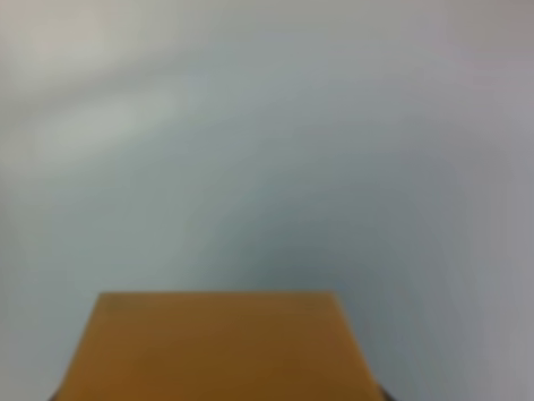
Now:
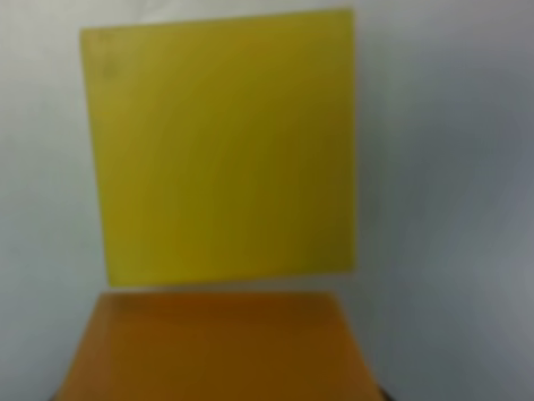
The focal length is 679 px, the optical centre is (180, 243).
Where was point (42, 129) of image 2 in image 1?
out of view
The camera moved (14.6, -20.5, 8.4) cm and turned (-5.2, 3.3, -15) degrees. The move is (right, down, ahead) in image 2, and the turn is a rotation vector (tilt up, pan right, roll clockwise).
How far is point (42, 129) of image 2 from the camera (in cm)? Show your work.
Same point in image 1: out of view, so can't triangulate
Depth by eye: about 14.8 cm
